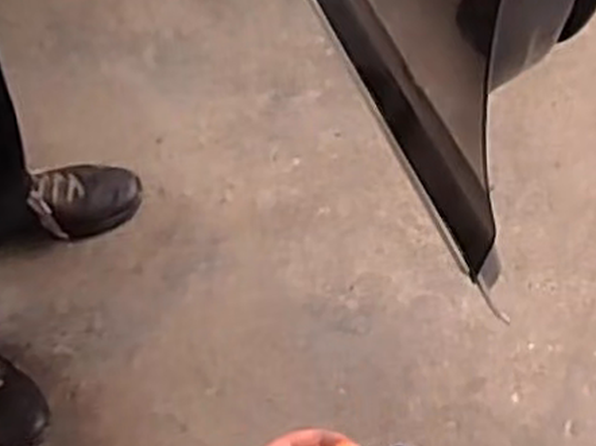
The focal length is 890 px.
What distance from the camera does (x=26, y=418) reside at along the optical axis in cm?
101.5

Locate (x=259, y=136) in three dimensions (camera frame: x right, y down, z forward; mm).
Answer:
(-50, -114, 1214)

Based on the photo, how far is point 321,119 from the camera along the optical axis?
1.218 m

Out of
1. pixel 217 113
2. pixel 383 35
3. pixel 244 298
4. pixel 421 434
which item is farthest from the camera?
pixel 217 113

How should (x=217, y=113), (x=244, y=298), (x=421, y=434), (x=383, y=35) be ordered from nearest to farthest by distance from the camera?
(x=383, y=35)
(x=421, y=434)
(x=244, y=298)
(x=217, y=113)

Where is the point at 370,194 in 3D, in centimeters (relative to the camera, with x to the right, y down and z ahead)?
(9.5, -3.6, 116.1)

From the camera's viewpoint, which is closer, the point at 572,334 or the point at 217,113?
the point at 572,334

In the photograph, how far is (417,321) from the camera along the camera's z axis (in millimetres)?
1080

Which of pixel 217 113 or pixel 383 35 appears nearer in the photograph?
pixel 383 35

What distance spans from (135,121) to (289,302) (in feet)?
1.090

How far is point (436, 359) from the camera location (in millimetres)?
1056

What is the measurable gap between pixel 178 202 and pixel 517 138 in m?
0.452

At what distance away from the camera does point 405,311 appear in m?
1.086

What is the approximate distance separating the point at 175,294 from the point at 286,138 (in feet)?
0.860

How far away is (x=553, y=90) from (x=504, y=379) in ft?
1.340

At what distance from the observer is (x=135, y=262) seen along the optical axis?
3.752ft

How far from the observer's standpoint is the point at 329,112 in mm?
1218

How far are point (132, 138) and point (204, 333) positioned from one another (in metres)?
0.292

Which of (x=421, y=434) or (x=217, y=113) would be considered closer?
(x=421, y=434)

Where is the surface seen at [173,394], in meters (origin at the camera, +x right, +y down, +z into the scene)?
(-0.148, 0.205, 1.056)

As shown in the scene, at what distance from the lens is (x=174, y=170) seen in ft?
3.924

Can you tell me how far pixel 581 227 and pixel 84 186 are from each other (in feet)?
2.064

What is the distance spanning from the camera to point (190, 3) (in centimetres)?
132.6
